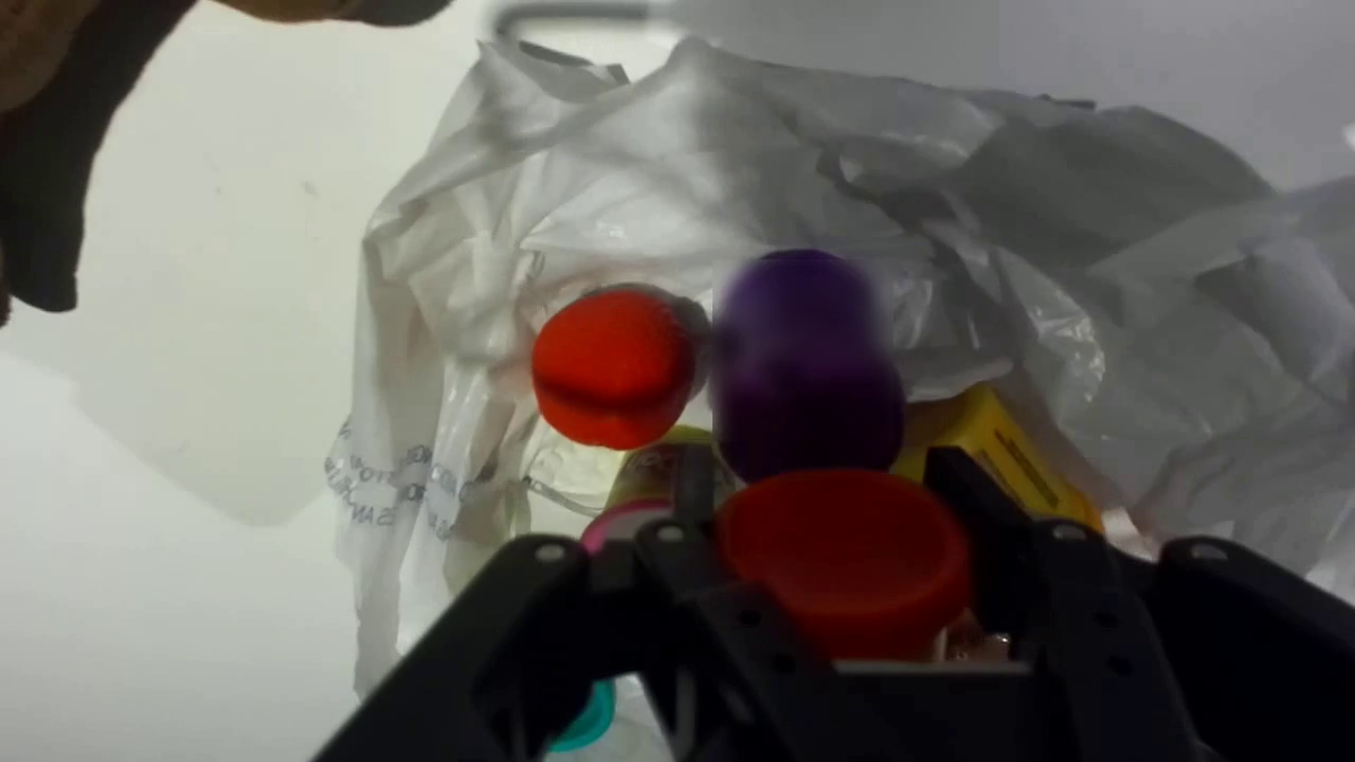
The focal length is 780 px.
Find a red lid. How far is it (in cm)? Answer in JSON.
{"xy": [844, 536], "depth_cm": 14.0}
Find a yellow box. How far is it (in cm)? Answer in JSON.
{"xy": [967, 421], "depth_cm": 20.5}
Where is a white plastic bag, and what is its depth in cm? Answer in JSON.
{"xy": [976, 218], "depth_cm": 20.9}
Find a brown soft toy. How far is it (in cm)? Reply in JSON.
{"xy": [58, 118], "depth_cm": 21.7}
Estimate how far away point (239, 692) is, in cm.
36.8
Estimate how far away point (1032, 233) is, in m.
0.208
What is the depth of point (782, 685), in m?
0.084
